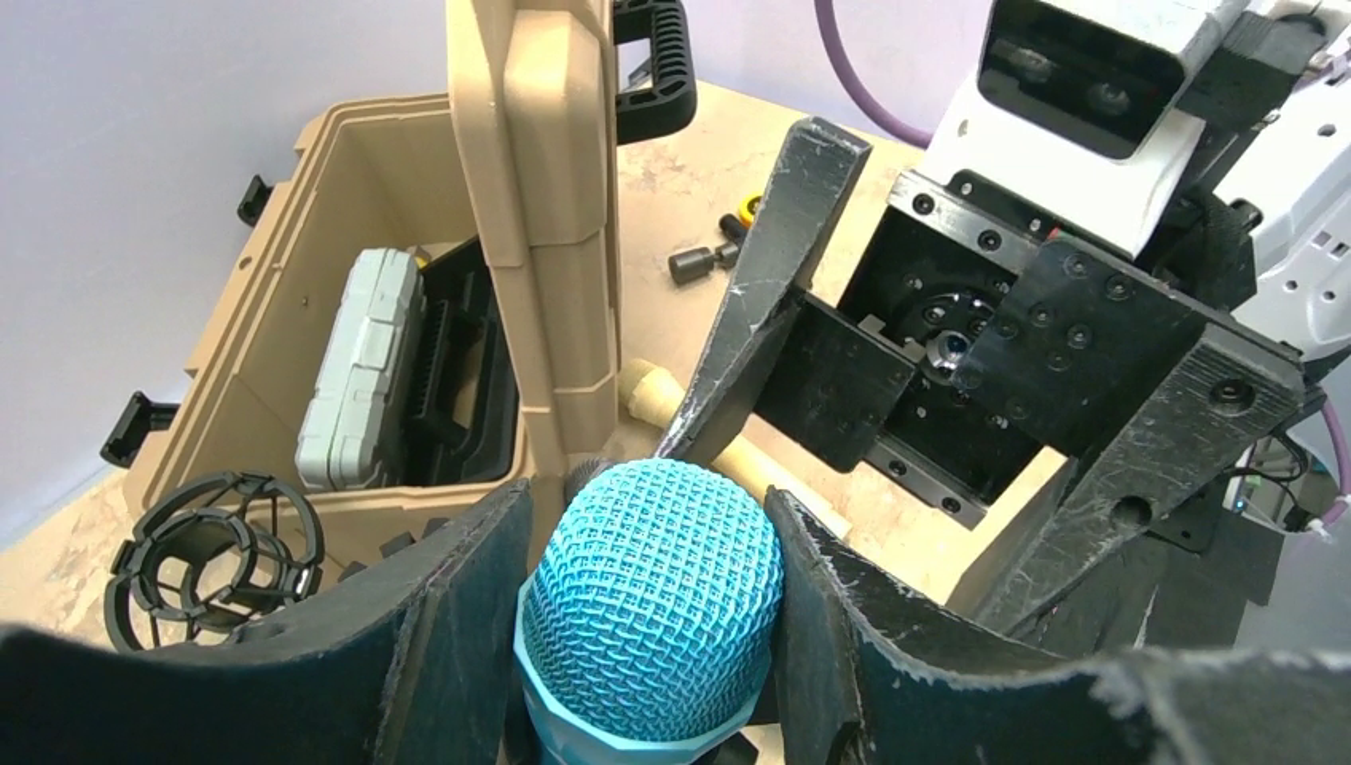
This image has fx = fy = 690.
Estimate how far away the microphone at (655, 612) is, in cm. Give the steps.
Physical span ≈ 4.3 cm
Opposite edges: (518, 612), (776, 612)
Apparent span = 776 - 518 = 258 px
Depth = focal length · physical span / apparent span = 690 · 4.3 / 258 = 11.5 cm
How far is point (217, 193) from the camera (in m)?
0.613
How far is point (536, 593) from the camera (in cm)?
11.3
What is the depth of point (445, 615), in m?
0.091
